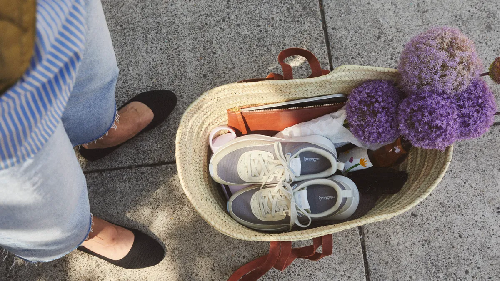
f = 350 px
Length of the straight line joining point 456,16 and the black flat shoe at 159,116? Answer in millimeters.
about 757 millimeters
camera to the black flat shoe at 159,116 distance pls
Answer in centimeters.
about 83.5 centimeters
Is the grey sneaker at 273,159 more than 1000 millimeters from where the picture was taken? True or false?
false
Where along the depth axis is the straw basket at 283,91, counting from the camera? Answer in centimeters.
about 67.2 centimeters
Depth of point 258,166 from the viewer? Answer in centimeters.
about 70.3 centimeters
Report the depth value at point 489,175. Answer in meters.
about 0.811 meters
